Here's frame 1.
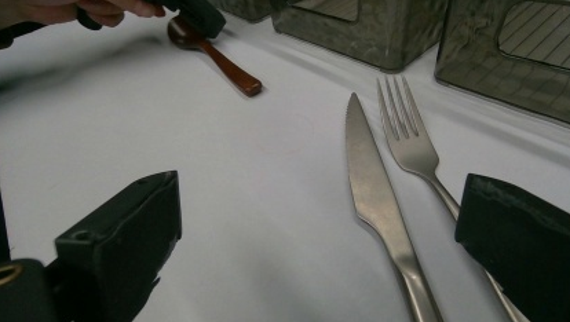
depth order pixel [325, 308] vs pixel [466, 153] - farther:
pixel [466, 153]
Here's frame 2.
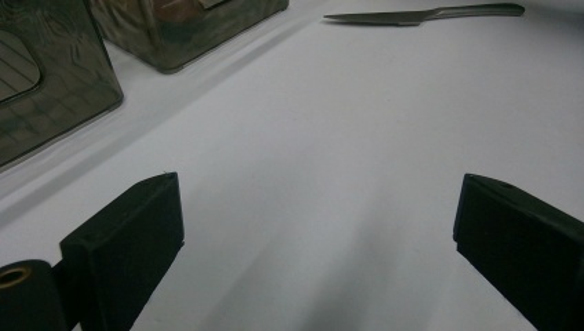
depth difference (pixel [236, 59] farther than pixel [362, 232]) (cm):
7.8
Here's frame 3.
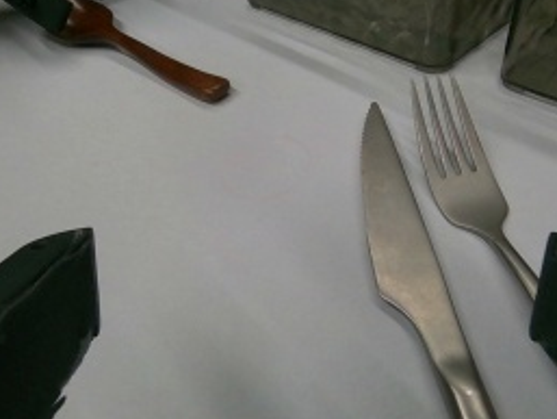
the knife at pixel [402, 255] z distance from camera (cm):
16.0
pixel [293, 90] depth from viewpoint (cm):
22.8
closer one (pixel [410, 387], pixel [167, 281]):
pixel [410, 387]
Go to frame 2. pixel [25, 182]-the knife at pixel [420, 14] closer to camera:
pixel [25, 182]
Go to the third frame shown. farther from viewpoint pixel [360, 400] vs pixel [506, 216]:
pixel [506, 216]
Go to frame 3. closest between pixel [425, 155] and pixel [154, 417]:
pixel [154, 417]
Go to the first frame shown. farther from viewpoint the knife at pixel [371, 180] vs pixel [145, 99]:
pixel [145, 99]
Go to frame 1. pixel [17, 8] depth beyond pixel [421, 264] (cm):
12.9
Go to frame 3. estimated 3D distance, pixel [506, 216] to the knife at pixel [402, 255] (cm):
4.4
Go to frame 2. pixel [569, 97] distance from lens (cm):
23.7
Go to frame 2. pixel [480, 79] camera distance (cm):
24.1
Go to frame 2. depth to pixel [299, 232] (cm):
14.5
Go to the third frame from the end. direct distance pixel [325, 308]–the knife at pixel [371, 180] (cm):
7.0
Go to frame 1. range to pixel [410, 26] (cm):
21.2
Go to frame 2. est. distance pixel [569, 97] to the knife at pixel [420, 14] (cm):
14.3
